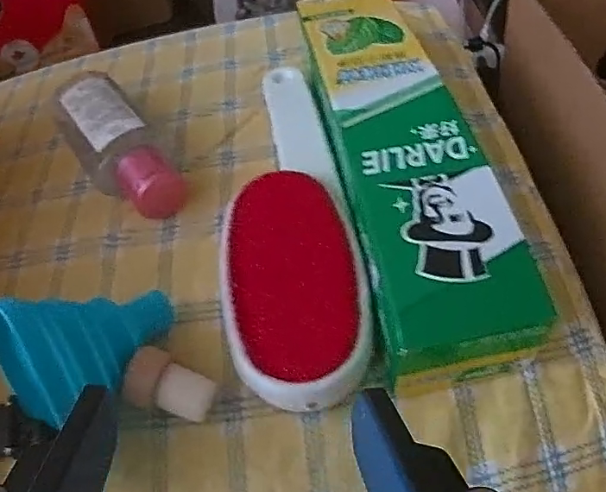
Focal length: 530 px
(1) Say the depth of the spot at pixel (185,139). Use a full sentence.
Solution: The picture puts the spot at pixel (185,139) at a depth of 29.7 centimeters.
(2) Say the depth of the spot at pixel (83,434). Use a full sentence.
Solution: The picture puts the spot at pixel (83,434) at a depth of 9.2 centimeters.
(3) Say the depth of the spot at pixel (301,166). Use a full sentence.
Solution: The picture puts the spot at pixel (301,166) at a depth of 24.8 centimeters.
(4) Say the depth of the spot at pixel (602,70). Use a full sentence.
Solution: The picture puts the spot at pixel (602,70) at a depth of 32.7 centimeters.
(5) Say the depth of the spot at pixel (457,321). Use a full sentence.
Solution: The picture puts the spot at pixel (457,321) at a depth of 16.6 centimeters.
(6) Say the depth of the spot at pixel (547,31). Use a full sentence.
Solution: The picture puts the spot at pixel (547,31) at a depth of 24.5 centimeters.
